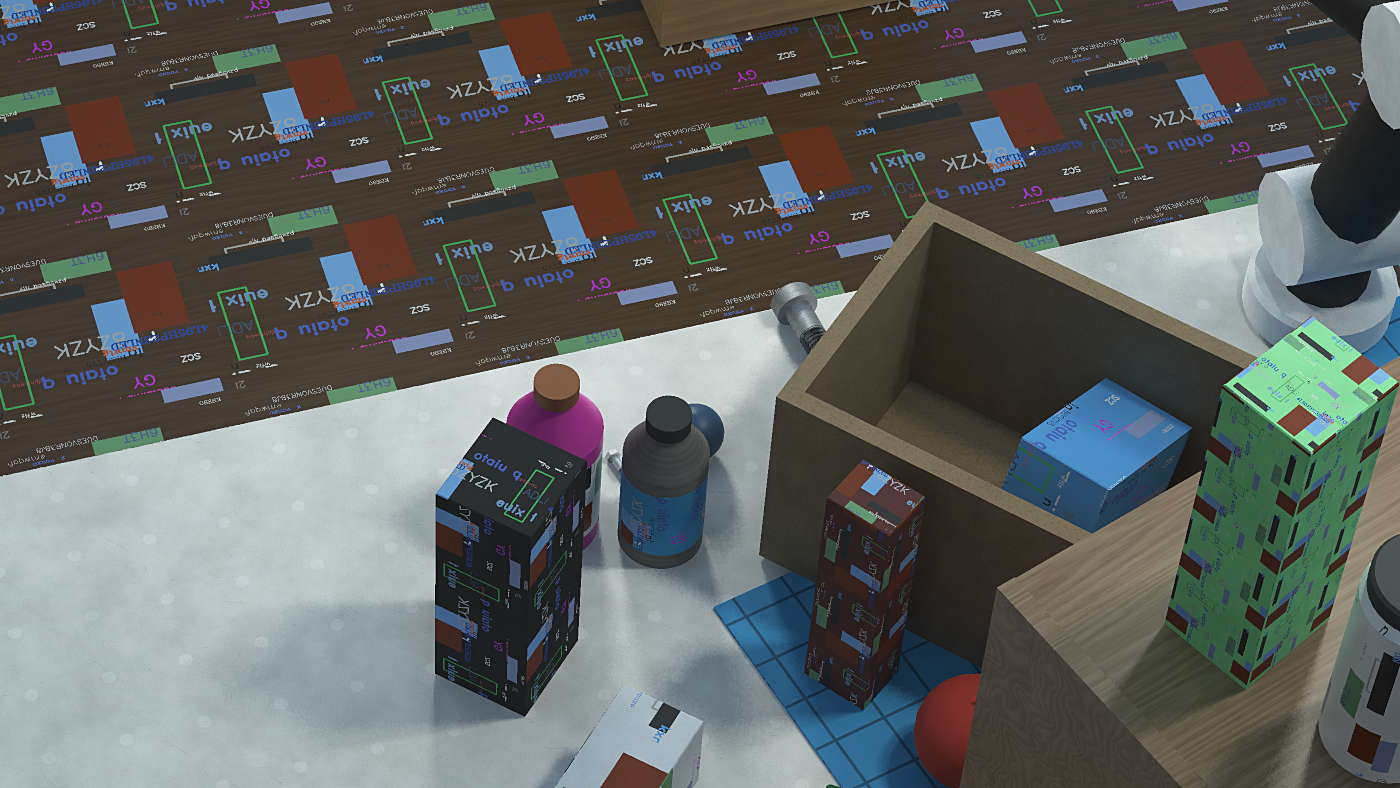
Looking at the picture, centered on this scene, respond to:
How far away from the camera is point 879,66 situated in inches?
152.52

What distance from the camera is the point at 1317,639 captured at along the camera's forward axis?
7.466 feet

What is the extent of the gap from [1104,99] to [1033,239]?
19.6 centimetres

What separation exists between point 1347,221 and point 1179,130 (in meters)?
1.104

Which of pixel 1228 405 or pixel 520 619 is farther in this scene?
pixel 520 619

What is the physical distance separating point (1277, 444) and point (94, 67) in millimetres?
1954

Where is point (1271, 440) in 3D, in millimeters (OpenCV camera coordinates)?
(297, 24, 2104)

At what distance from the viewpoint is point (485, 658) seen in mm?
2604

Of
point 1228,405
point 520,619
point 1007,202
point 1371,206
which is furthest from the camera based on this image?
point 1007,202

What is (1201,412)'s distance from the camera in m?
2.677

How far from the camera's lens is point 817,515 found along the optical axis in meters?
2.654

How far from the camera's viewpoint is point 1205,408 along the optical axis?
2672 mm

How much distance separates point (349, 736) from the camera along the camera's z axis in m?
2.615

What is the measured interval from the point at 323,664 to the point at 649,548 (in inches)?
9.06

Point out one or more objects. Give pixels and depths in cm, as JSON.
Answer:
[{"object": "bolt", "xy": [799, 313], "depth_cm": 282.7}]

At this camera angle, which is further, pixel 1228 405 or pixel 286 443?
pixel 286 443

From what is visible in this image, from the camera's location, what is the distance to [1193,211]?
377.9 centimetres

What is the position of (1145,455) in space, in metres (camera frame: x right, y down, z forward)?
(0.289, 0.040, 2.632)
